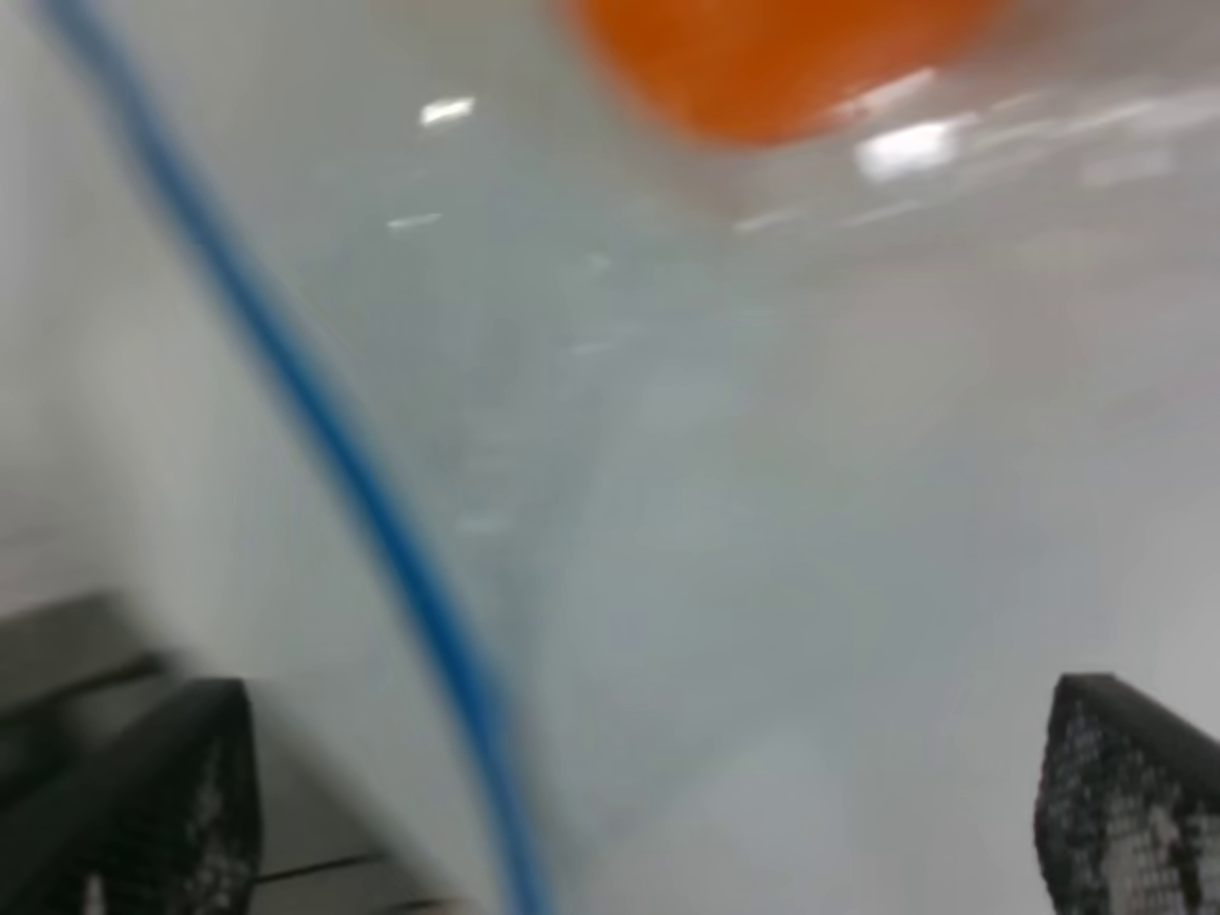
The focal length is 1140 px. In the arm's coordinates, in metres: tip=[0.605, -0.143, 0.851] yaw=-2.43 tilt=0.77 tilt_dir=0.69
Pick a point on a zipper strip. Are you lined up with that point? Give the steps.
Zipper strip: pixel (340, 441)
Where the gripper would land if lowered vertically: (1155, 428)
Offset right in the picture ≈ -0.270 m
Offset up in the picture ≈ -0.070 m
Picture right, in the arm's axes = (cos(yaw), sin(yaw)) = (cos(-2.43), sin(-2.43)) = (-0.757, -0.653)
Picture up, in the arm's axes = (-sin(yaw), cos(yaw)) = (0.653, -0.757)
Move = offset right · picture right + offset up · picture up = -0.270 · (-0.757, -0.653) + (-0.070) · (0.653, -0.757) = (0.159, 0.229) m
New position = tip + move = (0.605, -0.143) + (0.159, 0.229) = (0.764, 0.086) m
Distance to move = √(0.159² + 0.229²) = 0.279 m
Lined up (within 0.02 m)? 0.279 ≥ 0.02, so no
